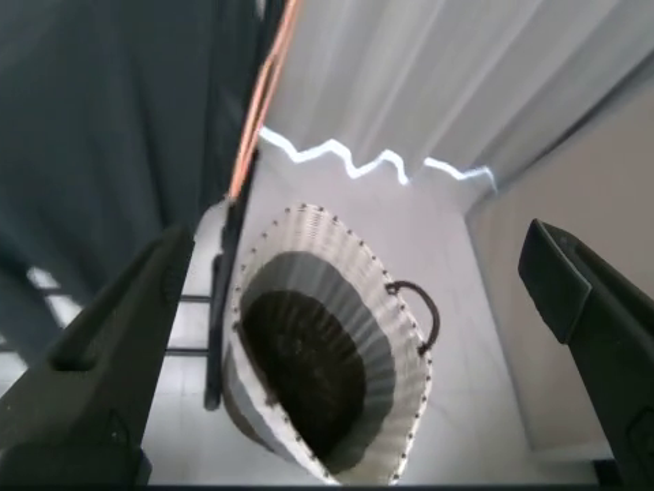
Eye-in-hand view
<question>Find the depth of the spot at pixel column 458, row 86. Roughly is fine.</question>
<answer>approximately 125 centimeters</answer>
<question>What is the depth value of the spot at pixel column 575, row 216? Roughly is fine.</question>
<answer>approximately 122 centimeters</answer>
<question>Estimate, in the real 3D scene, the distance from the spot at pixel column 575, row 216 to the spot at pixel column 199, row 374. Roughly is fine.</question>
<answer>approximately 110 centimeters</answer>
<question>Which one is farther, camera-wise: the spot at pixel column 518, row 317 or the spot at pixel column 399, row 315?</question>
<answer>the spot at pixel column 518, row 317</answer>
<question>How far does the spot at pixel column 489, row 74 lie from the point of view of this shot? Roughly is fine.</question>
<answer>approximately 122 centimeters</answer>
